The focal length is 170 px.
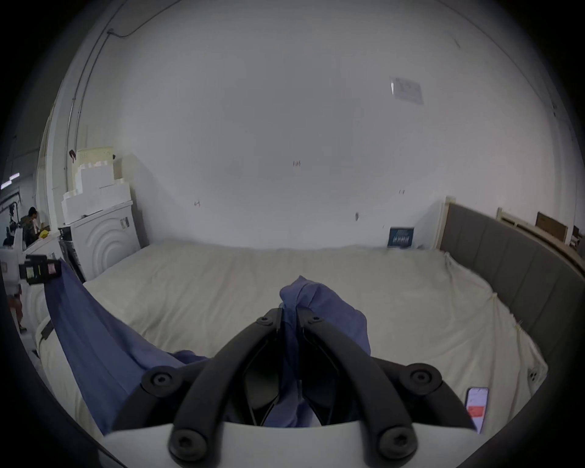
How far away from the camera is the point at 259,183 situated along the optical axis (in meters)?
0.921

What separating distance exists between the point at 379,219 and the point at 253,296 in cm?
78.9

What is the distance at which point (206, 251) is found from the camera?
93.9cm

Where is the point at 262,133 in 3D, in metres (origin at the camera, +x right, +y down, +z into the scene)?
(-0.163, -0.541, 0.825)

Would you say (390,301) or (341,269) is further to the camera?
(341,269)

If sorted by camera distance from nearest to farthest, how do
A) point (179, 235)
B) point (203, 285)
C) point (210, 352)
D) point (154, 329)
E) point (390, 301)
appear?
point (210, 352) < point (154, 329) < point (390, 301) < point (203, 285) < point (179, 235)

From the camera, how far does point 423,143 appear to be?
2.423 feet

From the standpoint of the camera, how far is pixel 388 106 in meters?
0.698

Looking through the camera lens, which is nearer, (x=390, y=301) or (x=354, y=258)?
(x=390, y=301)

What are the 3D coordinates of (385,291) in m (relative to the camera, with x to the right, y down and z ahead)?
(0.340, 0.208, 0.556)

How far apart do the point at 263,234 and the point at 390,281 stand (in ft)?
2.359

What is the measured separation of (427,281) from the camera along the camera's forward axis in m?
0.557

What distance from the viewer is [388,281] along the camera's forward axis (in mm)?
606

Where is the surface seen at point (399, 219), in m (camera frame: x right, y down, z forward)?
(0.639, -0.088, 0.912)

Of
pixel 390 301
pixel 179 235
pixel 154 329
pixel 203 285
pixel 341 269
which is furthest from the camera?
pixel 179 235

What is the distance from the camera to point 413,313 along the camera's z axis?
43.1cm

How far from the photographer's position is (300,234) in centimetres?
99.3

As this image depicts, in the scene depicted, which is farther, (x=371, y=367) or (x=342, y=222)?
(x=342, y=222)

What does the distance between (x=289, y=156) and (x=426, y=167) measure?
0.819 m

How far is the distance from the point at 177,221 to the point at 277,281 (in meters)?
0.886

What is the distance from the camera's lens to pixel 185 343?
353 millimetres

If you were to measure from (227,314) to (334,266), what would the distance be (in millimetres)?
489

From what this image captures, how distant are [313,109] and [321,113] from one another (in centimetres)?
5.2
